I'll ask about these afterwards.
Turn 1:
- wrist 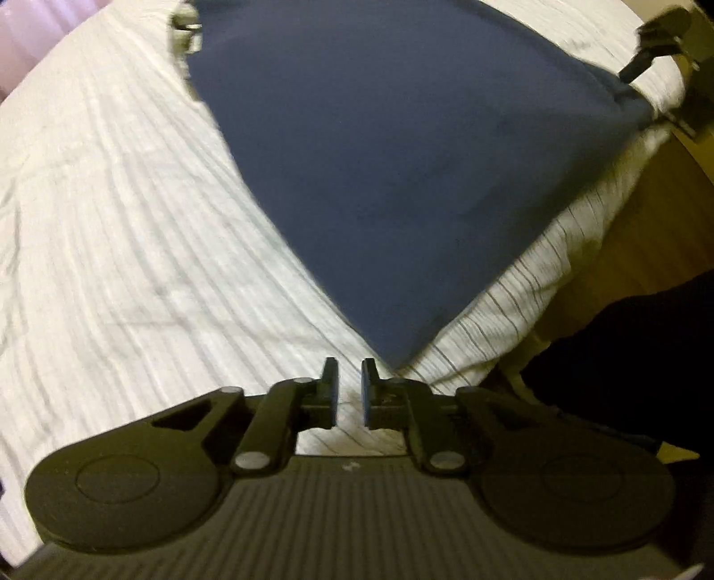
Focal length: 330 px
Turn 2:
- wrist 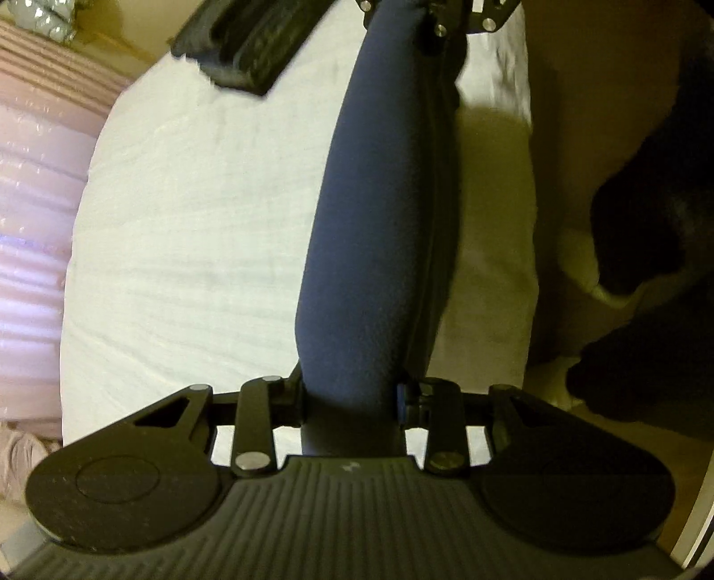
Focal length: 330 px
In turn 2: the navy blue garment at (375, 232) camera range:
11.9 cm
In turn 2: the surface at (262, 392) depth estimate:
10.0 cm
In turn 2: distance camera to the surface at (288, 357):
46.0 cm
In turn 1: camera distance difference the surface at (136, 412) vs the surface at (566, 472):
15.7 cm
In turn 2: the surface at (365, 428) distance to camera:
11.6 cm
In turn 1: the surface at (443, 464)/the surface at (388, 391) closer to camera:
the surface at (443, 464)
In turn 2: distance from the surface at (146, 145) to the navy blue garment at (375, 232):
115.9 cm
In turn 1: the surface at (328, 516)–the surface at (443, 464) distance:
2.6 cm
